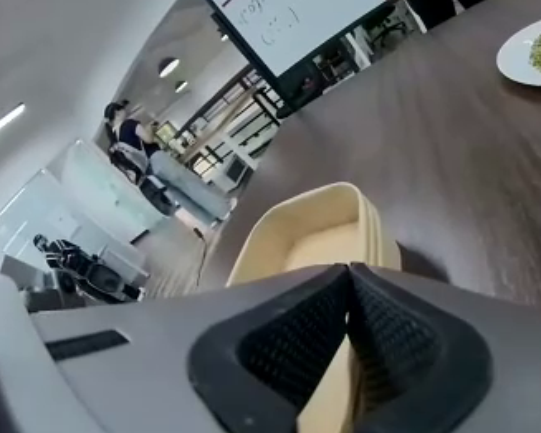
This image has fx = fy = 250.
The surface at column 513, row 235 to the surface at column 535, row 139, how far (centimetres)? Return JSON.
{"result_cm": 8.7}
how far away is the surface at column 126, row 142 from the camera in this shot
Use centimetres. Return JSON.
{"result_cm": 230.3}
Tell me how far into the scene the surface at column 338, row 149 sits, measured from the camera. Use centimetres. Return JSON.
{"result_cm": 34.8}
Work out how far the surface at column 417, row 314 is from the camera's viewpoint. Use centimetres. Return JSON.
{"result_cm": 7.2}
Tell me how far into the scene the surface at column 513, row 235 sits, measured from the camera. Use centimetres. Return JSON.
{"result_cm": 11.3}
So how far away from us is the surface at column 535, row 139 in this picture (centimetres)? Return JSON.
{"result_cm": 11.5}
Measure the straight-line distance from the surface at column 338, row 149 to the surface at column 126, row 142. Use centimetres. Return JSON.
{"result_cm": 250.9}
